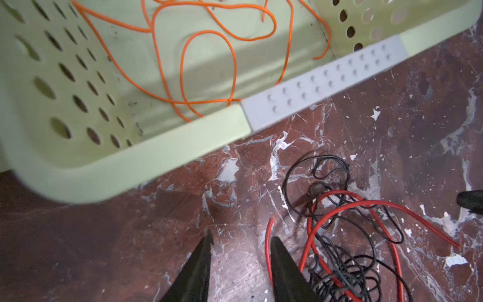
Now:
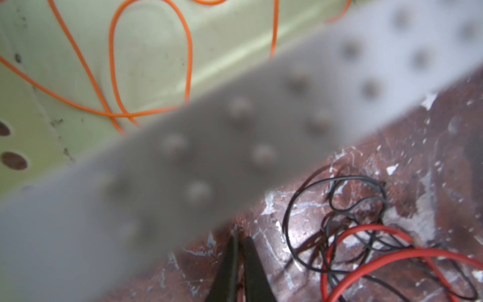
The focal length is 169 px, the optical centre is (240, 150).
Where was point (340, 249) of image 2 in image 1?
[320, 208]
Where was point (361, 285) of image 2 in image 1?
[333, 235]
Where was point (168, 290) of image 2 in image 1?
[201, 230]
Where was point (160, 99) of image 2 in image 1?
[205, 95]
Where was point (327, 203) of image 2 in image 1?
[312, 176]
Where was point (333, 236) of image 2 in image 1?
[315, 198]
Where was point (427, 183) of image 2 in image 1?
[375, 168]
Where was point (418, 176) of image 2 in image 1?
[370, 162]
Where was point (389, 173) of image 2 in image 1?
[352, 159]
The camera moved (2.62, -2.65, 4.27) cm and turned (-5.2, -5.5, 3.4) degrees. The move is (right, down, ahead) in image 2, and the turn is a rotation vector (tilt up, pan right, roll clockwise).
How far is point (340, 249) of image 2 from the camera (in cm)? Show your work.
Match in image 1: (320, 208)
Lens distortion: small, but non-square pixels can throw off triangulation
Depth by eye ≈ 10.3 cm
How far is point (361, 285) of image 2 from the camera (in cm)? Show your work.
Match in image 1: (333, 235)
Lens distortion: small, but non-square pixels can throw off triangulation
Depth by eye ≈ 10.4 cm
